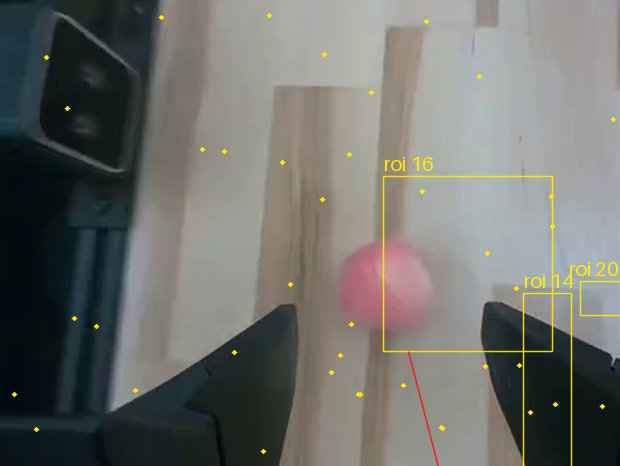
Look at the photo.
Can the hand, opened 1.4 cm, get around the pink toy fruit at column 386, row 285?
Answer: No.
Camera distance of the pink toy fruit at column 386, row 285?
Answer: Approx. 13.8 cm.
